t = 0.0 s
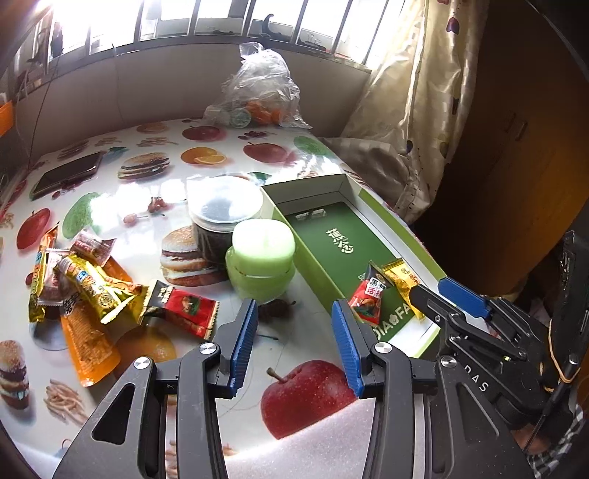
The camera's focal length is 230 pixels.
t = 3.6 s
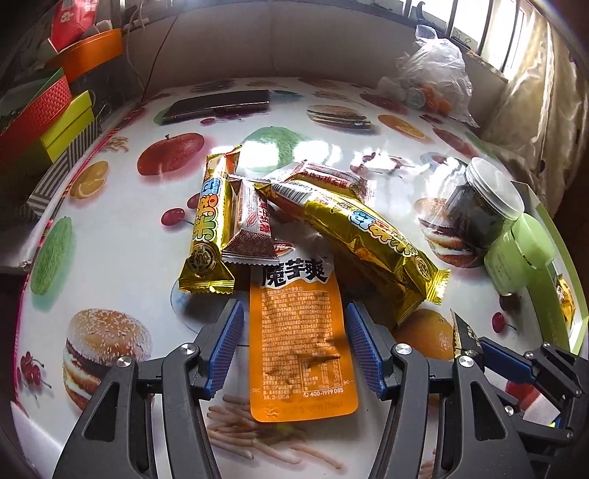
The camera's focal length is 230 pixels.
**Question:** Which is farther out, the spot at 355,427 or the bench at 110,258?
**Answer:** the bench at 110,258

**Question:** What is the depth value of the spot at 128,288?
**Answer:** 125 mm

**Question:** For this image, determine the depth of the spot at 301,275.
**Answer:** 131 mm

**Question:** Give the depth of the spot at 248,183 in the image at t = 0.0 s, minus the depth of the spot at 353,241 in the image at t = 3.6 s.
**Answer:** 101 mm

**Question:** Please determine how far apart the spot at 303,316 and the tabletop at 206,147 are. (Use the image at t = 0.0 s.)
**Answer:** 338 mm

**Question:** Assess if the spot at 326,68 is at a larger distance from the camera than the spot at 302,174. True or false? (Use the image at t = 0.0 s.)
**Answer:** true

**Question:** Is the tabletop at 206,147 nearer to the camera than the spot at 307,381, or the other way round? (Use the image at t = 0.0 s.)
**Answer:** the spot at 307,381

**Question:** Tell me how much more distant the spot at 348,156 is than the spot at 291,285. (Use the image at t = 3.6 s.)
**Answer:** 90 mm

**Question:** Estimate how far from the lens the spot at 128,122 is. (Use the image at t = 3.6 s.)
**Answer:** 270 mm

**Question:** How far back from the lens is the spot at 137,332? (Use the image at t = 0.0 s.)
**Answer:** 153 mm

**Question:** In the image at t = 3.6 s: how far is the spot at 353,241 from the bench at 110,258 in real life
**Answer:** 176 mm

